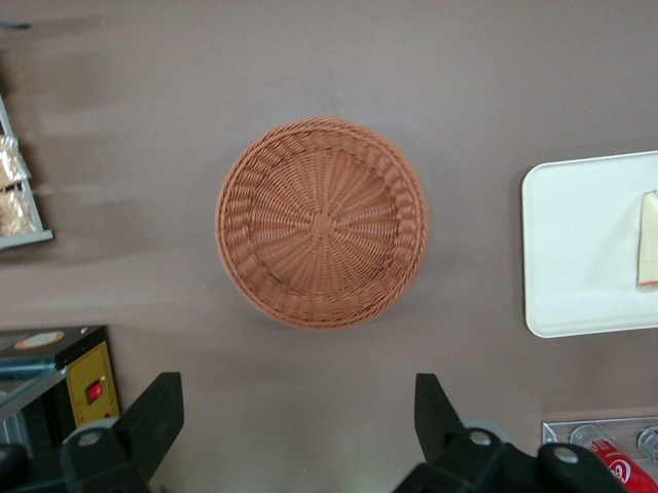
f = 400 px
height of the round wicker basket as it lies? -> 6.0 cm
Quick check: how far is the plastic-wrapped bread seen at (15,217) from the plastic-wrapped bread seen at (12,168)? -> 7.0 cm
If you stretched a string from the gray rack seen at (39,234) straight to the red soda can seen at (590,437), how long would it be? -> 91.3 cm
